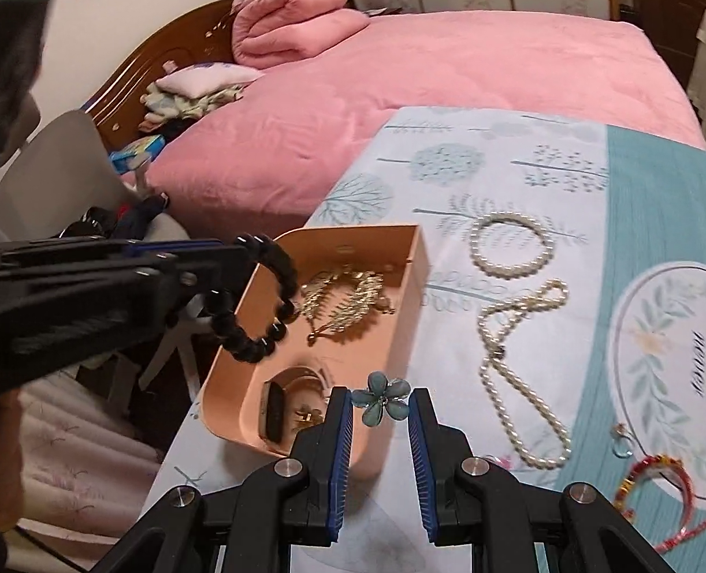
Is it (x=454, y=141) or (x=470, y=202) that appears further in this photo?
(x=454, y=141)

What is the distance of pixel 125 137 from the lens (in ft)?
4.28

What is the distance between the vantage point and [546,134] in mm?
355

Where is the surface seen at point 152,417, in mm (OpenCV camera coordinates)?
(-766, 473, 1115)

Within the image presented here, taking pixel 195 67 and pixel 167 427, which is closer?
pixel 167 427

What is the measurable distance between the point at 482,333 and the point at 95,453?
0.96 metres

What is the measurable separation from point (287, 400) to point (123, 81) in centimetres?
179.9

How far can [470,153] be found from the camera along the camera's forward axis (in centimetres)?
36.9

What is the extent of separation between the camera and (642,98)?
55.3cm

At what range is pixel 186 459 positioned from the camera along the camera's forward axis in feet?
0.82

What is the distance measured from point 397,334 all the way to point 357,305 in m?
0.06

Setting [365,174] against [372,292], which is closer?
[372,292]

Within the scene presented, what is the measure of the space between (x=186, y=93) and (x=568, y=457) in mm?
1727

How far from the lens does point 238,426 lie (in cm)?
25.1

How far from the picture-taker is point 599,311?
8.39 inches

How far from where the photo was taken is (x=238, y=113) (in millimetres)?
1149

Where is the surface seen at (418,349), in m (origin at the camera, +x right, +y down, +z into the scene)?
(0.047, 0.045, 0.246)
